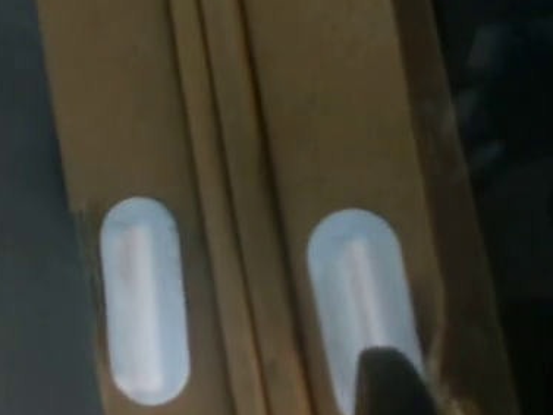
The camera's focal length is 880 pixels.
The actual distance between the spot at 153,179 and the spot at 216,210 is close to 1.4 cm.
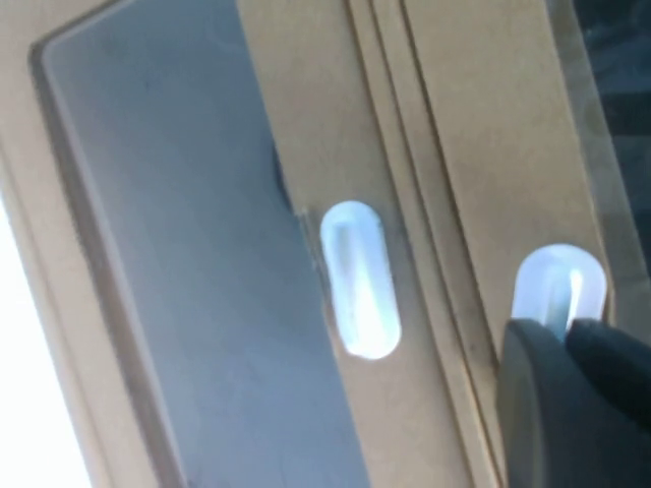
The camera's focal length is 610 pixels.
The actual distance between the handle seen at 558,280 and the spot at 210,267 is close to 9.8 cm.
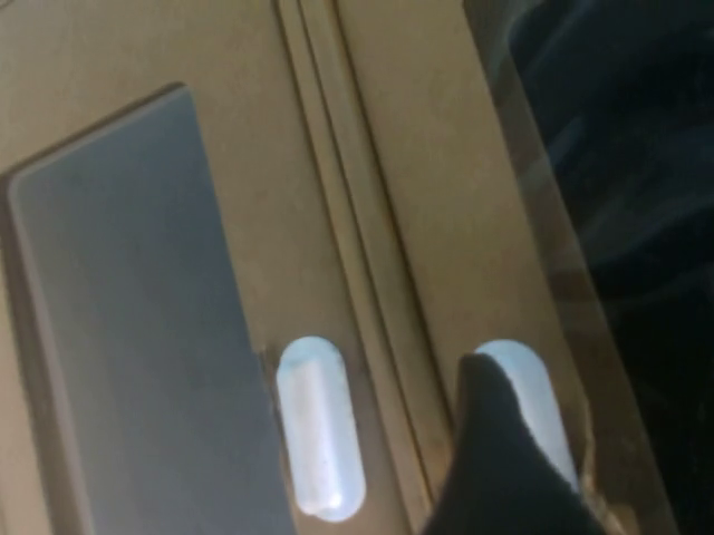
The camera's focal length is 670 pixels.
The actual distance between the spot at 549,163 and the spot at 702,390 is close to 5.3 cm.
